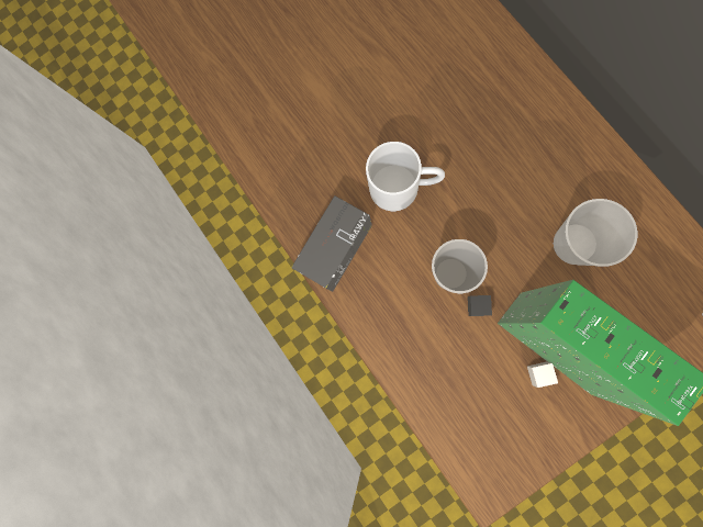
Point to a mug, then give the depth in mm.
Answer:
(397, 175), 732 mm

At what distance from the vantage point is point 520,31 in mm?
749

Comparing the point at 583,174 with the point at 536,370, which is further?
the point at 583,174

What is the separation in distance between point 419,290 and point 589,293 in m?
0.268

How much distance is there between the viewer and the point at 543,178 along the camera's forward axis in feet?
2.343

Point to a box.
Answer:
(604, 350)

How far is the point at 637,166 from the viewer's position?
0.703 m

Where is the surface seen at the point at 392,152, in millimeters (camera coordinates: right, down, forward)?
(61, -164, 678)

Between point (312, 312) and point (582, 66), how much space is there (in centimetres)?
107.4

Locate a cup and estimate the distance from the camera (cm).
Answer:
[597,234], 68.4 cm

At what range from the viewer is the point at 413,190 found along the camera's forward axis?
0.660 meters

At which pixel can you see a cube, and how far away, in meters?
(479, 305), 0.670 meters

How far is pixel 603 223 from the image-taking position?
659mm

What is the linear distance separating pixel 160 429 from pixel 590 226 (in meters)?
0.706

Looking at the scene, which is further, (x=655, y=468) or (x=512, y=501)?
(x=655, y=468)

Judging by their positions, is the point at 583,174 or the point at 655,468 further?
the point at 655,468

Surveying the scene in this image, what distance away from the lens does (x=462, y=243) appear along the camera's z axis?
0.624 meters

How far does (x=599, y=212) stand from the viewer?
2.115 ft

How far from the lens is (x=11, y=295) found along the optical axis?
58.8cm

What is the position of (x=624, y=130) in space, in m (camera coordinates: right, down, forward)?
(0.589, -0.288, 0.995)

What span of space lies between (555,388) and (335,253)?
37.6 cm
